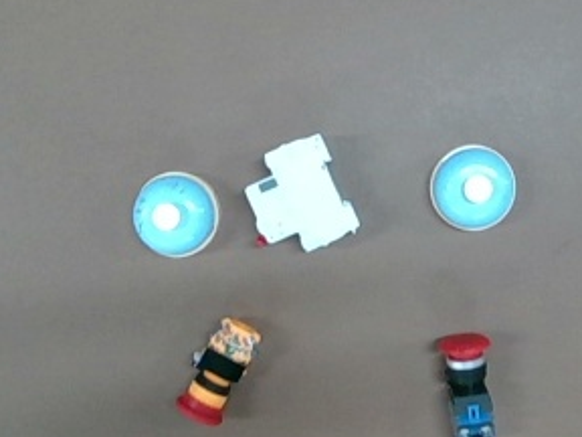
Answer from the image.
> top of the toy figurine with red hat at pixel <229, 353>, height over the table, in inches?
1.3 in
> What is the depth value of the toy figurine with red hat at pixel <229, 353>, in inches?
22.7 in
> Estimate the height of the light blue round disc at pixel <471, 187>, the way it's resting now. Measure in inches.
1.1 in
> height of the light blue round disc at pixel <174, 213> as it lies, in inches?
1.6 in
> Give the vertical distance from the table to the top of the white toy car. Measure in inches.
1.4 in
